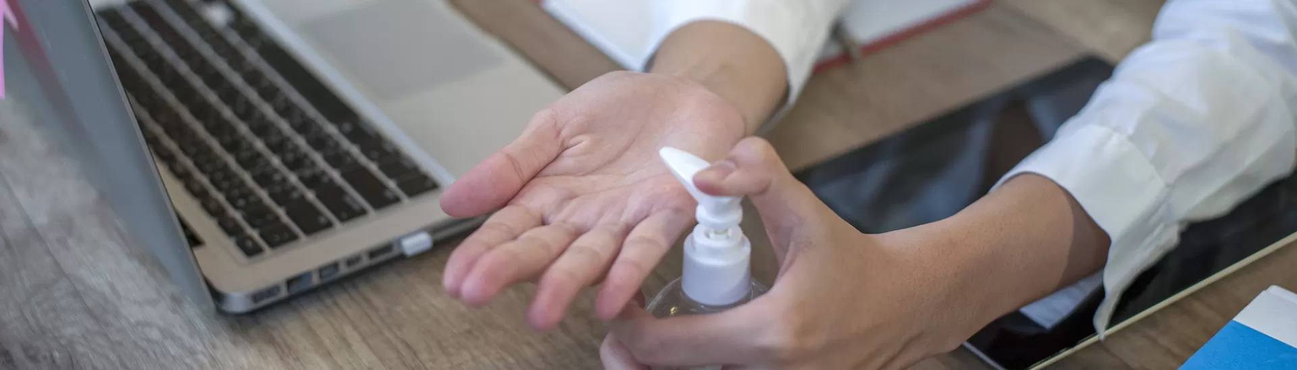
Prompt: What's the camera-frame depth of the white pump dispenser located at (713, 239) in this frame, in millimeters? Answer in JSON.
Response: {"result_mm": 578}

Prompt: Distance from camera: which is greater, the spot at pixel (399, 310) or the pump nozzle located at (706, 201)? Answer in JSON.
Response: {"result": "spot at pixel (399, 310)"}

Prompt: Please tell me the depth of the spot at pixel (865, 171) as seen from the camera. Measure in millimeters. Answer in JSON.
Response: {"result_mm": 840}

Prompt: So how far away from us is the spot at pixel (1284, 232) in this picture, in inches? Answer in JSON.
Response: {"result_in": 31.4}

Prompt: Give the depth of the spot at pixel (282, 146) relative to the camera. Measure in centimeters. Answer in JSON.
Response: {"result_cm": 83.1}

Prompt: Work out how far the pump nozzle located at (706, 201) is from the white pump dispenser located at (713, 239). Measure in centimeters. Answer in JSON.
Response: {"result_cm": 2.0}

